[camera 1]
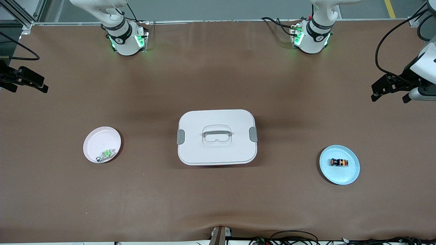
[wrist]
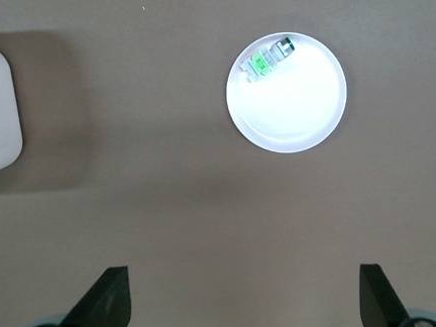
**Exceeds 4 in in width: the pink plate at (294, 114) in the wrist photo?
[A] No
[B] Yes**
B

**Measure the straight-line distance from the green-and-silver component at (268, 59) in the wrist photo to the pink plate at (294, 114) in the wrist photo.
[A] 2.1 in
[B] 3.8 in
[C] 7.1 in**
B

